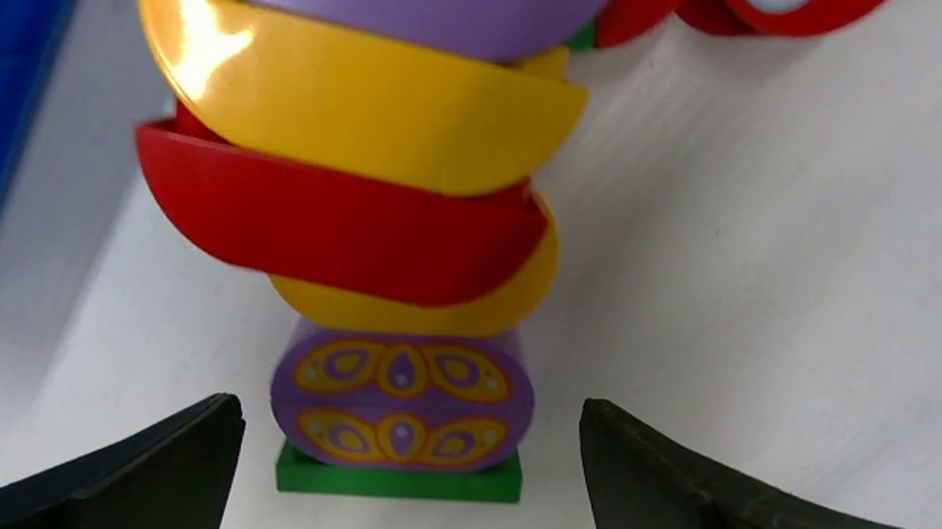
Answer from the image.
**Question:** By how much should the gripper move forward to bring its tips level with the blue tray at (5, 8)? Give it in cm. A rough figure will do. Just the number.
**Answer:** 5

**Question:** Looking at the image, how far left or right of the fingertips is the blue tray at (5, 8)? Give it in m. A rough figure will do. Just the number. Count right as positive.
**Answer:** -0.08

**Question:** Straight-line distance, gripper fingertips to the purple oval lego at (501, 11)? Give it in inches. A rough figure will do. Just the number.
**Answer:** 4

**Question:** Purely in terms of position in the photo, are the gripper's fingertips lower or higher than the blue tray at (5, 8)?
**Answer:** lower

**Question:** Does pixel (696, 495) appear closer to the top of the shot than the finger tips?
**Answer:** no

